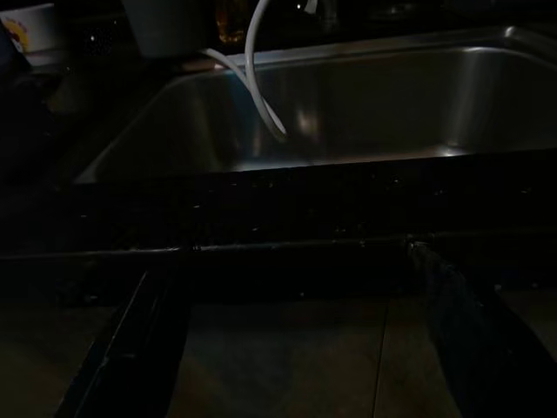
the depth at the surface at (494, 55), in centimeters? 49.3 centimeters
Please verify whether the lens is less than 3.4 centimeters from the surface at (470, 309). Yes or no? No
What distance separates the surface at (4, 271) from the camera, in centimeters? 13.3 centimeters
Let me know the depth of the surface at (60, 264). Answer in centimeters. 13.0 centimeters
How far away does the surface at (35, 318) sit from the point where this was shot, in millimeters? 146 millimeters
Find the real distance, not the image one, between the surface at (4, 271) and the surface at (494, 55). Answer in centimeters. 59.5 centimeters
